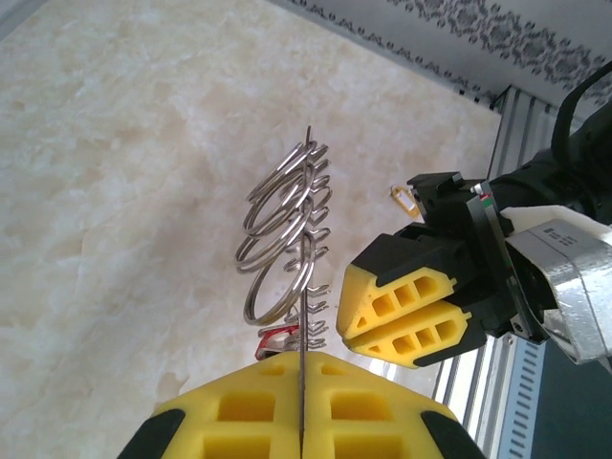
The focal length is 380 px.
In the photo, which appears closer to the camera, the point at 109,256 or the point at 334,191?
the point at 109,256

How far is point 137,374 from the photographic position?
39.2cm

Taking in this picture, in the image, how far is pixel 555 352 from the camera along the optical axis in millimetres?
490

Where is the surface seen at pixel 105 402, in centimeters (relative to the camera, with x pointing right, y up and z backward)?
(-19.7, -17.2, -37.8)

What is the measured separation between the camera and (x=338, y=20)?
0.693 meters

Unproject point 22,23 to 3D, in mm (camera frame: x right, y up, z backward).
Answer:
(-388, 293, -521)

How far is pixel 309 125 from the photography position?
54.9 cm

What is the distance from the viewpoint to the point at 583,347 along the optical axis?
13.1cm

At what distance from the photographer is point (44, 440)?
1.172 feet

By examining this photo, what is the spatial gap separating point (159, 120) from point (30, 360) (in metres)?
0.322

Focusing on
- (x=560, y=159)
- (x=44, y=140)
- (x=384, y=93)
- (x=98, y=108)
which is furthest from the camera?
(x=384, y=93)

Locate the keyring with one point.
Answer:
[304, 287]

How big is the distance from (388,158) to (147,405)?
0.442 meters

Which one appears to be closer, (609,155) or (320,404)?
(320,404)

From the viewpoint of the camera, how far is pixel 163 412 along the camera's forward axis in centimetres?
6.3

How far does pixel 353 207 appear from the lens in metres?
0.513

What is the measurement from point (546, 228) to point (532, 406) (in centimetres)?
41.5

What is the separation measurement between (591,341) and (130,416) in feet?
1.304
